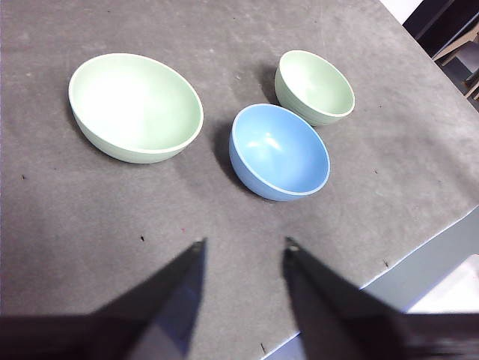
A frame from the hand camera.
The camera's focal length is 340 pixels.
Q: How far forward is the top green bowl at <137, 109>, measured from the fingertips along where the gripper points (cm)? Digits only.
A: 30.3
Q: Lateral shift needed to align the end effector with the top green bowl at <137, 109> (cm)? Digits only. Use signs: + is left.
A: +13.1
